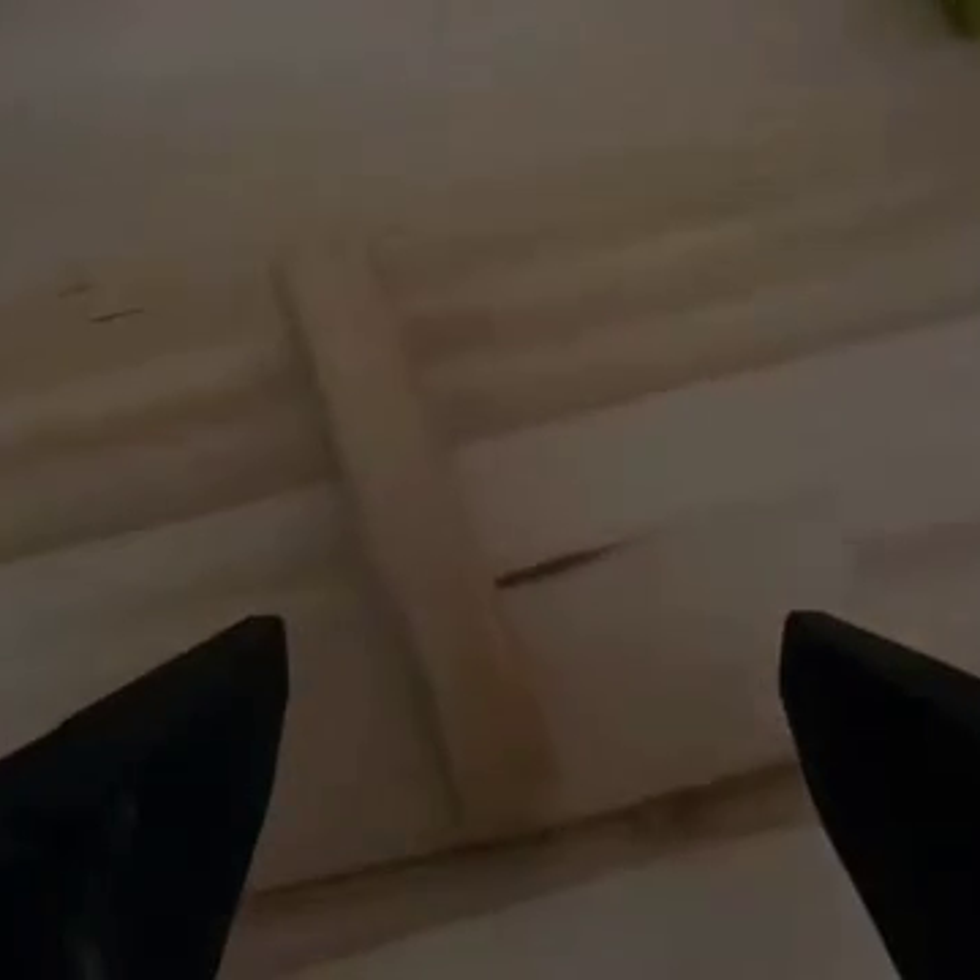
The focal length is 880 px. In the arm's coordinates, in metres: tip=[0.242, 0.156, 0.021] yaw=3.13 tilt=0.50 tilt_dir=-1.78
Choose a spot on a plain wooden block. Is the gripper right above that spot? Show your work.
Plain wooden block: pixel (426, 589)
Going straight down, the gripper lands at: (506, 647)
Error right in the image ≈ -0.012 m
Error up in the image ≈ 0.009 m
Image right, in the arm's axes = (cos(yaw), sin(yaw)) = (cos(3.13), sin(3.13)) = (-1.000, 0.012)
Image up, in the arm's axes = (-sin(yaw), cos(yaw)) = (-0.012, -1.000)
Move = error right × image right + error up × image up = -0.012 × (-1.000, 0.012) + 0.009 × (-0.012, -1.000) = (0.012, -0.009) m
Target = tip + move = (0.242, 0.156) + (0.012, -0.009) = (0.254, 0.147) m
Length of the move = √(0.012² + (-0.009)²) = 0.015 m
Lined up (within 0.02 m)? 0.015 < 0.02, so yes
